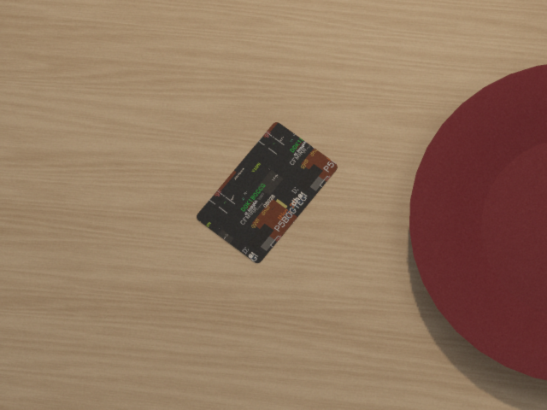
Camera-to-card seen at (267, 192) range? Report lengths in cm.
124
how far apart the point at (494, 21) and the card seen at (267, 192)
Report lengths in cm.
19
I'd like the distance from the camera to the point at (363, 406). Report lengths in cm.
119
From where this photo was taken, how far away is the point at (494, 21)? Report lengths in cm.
127
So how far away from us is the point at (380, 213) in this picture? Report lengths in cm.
123
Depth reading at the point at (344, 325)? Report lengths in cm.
121
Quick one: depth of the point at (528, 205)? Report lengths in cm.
122
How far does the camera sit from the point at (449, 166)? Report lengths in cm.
122
